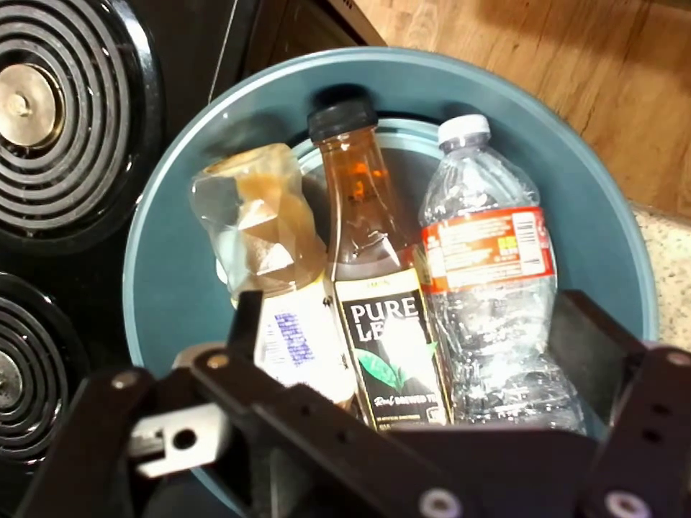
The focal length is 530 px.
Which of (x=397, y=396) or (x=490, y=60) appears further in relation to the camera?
(x=490, y=60)

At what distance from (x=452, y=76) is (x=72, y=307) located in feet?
1.15

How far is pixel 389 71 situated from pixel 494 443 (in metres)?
0.22

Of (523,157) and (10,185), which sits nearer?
(523,157)

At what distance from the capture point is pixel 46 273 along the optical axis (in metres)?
0.43

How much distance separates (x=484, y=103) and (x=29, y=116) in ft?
1.10

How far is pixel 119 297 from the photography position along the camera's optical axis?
41.6cm

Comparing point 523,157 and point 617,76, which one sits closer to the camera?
point 523,157

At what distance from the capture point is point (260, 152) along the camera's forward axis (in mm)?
317

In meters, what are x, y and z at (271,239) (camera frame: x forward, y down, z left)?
(0.312, -0.011, 0.045)

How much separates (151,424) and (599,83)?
1.21 m

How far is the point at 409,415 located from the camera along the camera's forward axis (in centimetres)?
32.7

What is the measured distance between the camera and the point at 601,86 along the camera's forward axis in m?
1.11

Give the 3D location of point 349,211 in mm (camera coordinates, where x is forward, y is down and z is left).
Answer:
(312, -28, -2)

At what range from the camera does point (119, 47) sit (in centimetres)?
36.9

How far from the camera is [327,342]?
1.080ft

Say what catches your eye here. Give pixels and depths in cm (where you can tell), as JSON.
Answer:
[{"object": "clear water bottle", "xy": [487, 249]}, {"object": "large round blue bowl", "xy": [164, 288], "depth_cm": 33.6}, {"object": "brown tea bottle", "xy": [378, 280], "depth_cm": 30.7}, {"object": "faceted plastic bottle", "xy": [271, 219], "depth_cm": 31.1}]

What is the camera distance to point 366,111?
300 millimetres
